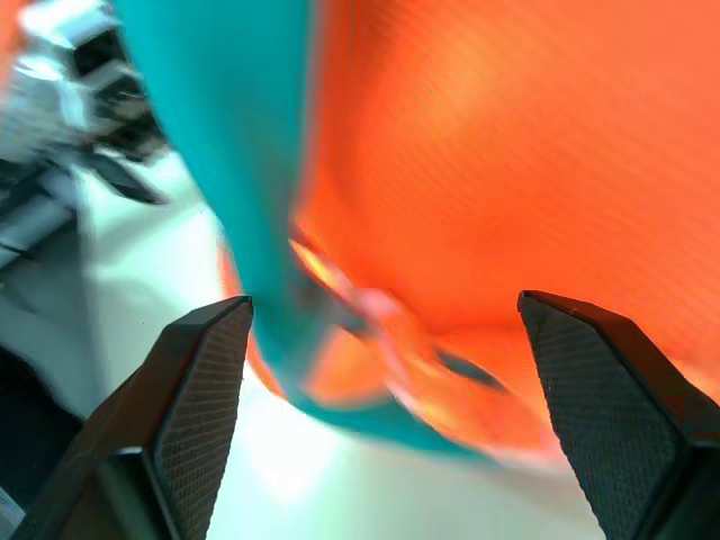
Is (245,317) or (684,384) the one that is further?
(245,317)

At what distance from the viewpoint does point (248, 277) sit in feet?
0.35

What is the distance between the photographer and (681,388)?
63 mm

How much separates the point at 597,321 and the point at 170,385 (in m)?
0.07

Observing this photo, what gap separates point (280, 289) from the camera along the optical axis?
0.372 feet

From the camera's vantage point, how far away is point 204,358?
73mm

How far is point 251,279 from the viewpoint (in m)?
0.11

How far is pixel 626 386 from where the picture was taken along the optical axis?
0.07 meters

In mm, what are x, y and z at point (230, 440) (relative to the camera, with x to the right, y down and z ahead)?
(-25, 34, 88)

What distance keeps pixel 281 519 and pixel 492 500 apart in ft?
0.40

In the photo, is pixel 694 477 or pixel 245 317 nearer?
pixel 694 477

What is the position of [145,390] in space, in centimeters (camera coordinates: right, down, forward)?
(-3.0, 1.8, 6.4)

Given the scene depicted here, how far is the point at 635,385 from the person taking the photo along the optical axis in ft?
0.22

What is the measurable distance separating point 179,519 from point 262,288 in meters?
0.06

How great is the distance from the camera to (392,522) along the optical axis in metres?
0.22

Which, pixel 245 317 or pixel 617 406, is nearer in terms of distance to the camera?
pixel 617 406

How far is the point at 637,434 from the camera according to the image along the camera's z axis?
0.07 meters

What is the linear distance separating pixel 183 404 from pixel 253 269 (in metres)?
0.05

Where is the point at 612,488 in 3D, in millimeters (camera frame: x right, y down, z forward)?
(42, 35, 71)
